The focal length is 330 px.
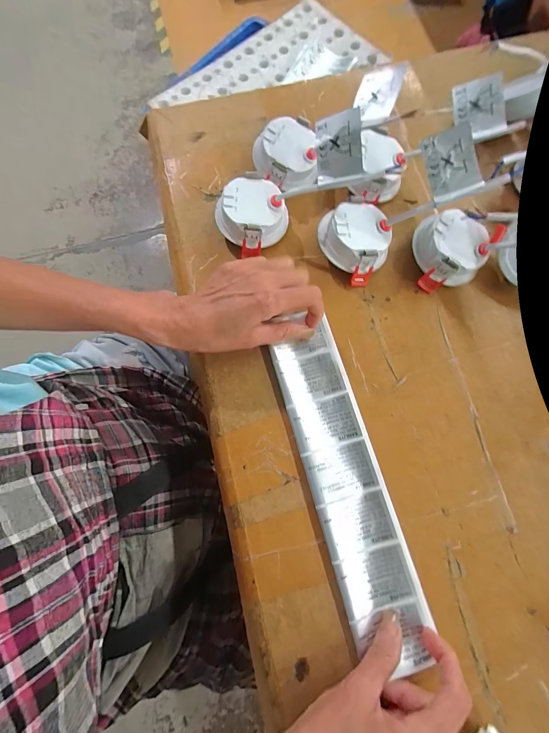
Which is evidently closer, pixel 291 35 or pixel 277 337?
pixel 277 337

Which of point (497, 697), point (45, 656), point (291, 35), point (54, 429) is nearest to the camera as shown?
point (45, 656)

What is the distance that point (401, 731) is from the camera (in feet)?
0.634

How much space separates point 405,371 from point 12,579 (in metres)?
0.301

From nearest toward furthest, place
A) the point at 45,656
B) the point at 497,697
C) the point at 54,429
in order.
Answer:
the point at 45,656
the point at 54,429
the point at 497,697

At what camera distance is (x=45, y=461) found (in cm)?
19.8

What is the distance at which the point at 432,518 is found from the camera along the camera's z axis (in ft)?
0.889

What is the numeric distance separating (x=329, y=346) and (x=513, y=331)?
177 millimetres

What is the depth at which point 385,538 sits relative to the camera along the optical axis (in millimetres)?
267

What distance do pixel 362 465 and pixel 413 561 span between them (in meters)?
0.082

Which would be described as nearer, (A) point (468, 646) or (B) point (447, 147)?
(A) point (468, 646)

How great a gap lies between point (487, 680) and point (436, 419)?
0.634 feet

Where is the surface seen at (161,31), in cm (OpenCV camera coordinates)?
(-54.2, -161.1, 157.9)

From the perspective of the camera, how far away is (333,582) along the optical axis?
0.843 ft

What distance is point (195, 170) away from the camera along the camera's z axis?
1.178 ft

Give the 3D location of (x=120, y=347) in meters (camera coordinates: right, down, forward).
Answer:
(-0.197, -0.024, 0.421)

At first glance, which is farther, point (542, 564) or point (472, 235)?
point (472, 235)

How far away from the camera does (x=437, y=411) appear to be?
0.293m

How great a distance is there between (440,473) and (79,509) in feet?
0.899

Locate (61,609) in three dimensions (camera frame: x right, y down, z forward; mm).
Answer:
(-113, 128, 174)

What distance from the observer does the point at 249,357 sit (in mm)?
303

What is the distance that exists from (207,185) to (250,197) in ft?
0.230

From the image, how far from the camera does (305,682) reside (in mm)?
242
